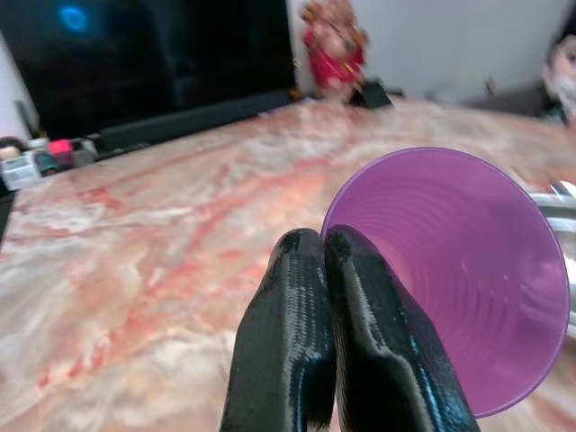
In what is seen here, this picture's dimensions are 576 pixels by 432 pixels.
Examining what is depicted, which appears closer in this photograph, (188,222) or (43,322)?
(43,322)

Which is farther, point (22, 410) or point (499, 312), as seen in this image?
point (22, 410)

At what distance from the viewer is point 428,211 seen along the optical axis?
13.6 cm

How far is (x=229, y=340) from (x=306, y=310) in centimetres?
25.6

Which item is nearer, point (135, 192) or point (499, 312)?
point (499, 312)

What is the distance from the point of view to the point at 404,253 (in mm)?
154

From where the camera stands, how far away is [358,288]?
67 millimetres

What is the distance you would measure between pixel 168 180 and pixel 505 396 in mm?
610

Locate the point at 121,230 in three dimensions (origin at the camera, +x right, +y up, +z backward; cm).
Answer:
(-22.7, -1.8, -49.4)

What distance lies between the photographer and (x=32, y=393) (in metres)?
0.283

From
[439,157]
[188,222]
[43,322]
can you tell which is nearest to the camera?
[439,157]

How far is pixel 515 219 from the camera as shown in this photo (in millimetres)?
114

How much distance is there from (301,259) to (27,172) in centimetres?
131.5

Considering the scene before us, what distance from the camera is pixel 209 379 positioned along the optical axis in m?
0.270

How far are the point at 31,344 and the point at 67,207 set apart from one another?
12.72 inches

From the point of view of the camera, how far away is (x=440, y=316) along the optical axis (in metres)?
0.138

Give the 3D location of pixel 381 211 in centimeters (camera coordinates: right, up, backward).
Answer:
(3.6, 0.3, -14.0)

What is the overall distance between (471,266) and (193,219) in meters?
0.409

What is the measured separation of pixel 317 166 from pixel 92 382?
41.8 cm

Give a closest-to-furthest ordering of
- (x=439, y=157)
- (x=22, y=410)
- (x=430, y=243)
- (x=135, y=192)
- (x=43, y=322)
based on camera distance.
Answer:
(x=439, y=157) → (x=430, y=243) → (x=22, y=410) → (x=43, y=322) → (x=135, y=192)

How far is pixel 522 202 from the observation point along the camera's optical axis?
110 mm

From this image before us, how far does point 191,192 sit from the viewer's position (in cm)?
56.9

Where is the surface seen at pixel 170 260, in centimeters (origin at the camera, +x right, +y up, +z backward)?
(-13.3, -4.9, -41.3)
